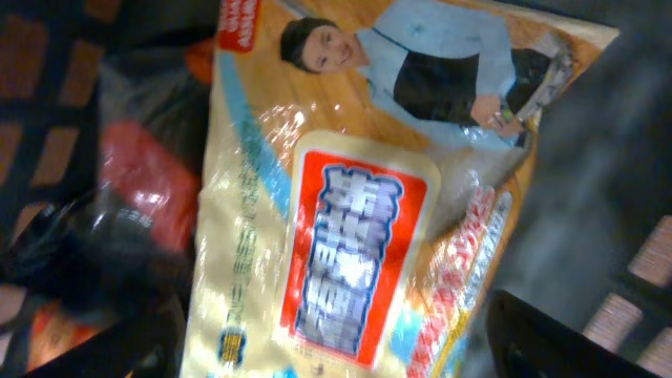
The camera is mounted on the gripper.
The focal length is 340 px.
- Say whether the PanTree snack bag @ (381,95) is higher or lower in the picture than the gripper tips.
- Higher
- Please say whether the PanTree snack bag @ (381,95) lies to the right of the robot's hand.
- Yes
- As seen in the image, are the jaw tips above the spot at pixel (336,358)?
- Yes
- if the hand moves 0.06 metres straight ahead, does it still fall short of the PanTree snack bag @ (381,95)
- No
